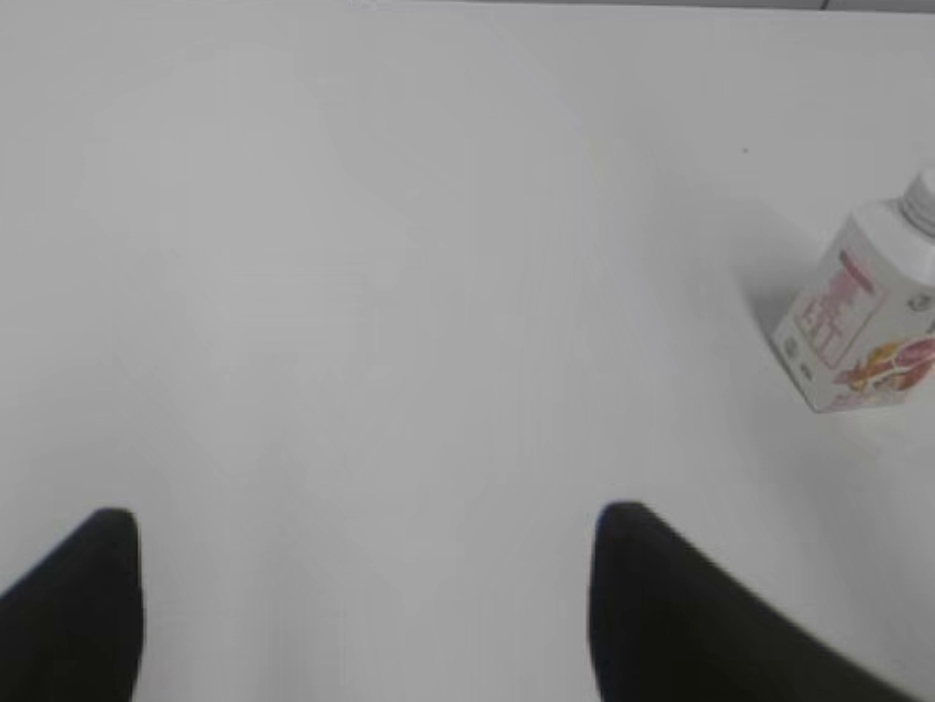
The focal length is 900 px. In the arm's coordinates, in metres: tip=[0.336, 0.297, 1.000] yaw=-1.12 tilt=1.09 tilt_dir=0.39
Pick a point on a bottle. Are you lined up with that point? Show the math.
Bottle: pixel (855, 337)
Going straight down, the gripper lands: below the image
Offset right in the image ≈ 0.223 m
Offset up in the image ≈ 0.188 m
Image right, in the arm's axes = (cos(yaw), sin(yaw)) = (cos(-1.12), sin(-1.12)) = (0.436, -0.900)
Image up, in the arm's axes = (-sin(yaw), cos(yaw)) = (0.900, 0.436)
Move = offset right × image right + offset up × image up = 0.223 × (0.436, -0.900) + 0.188 × (0.900, 0.436) = (0.266, -0.119) m
New position = tip + move = (0.336, 0.297) + (0.266, -0.119) = (0.602, 0.178) m
Distance to move = √(0.266² + (-0.119)²) = 0.291 m
Lined up (within 0.02 m)? 0.291 ≥ 0.02, so no
